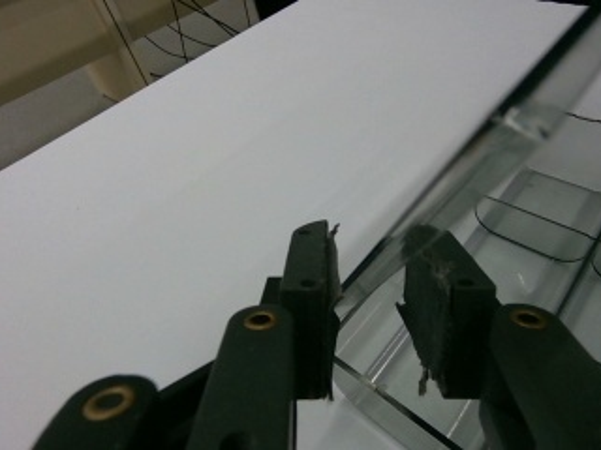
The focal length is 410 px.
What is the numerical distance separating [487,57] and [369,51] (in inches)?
4.60

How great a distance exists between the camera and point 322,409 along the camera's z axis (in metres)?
0.177

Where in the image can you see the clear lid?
(502, 120)

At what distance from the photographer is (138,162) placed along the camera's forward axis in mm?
346

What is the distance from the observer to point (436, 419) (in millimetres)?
162

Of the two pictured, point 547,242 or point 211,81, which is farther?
point 211,81

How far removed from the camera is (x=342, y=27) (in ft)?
1.558

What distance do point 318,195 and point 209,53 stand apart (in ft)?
0.999

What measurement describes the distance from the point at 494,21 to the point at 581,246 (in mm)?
323

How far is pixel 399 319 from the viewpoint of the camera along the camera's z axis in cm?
19.6

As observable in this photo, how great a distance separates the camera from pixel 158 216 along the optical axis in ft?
0.954

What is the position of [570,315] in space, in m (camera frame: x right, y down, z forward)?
(0.124, 0.042, 0.177)

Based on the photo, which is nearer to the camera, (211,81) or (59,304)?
(59,304)

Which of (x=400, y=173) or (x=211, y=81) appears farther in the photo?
(x=211, y=81)

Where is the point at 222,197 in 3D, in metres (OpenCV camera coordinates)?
(-0.054, -0.019, 0.291)

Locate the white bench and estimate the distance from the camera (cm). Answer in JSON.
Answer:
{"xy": [124, 169], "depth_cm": 34.2}

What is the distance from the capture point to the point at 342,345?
195 mm

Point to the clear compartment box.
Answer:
[594, 254]

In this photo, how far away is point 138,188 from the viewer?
32.0 cm

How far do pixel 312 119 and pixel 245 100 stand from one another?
82 mm
